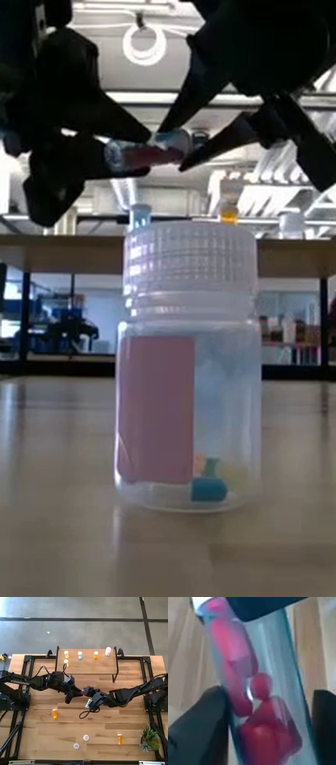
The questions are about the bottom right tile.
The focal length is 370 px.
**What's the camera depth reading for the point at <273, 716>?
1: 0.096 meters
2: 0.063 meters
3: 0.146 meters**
1

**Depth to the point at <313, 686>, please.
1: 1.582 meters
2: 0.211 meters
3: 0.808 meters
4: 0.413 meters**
4

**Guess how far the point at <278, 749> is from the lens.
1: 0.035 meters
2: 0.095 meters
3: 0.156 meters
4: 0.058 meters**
2

